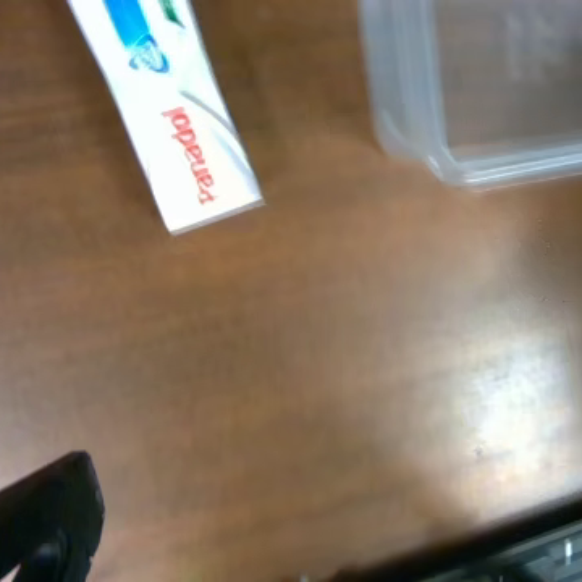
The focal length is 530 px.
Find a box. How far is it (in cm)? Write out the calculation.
Position in the image: (172, 113)
Edges: (123, 118), (215, 82)
Apparent size = sqrt((215 - 123)^2 + (118 - 82)^2) = 99 px
Actual size ≈ 4.6 cm
Distance = focal length * actual size / apparent size = 530 * 4.6 / 99 = 24.6 cm
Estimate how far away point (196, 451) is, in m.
0.323
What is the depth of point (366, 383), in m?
0.344
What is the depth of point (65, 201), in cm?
27.2
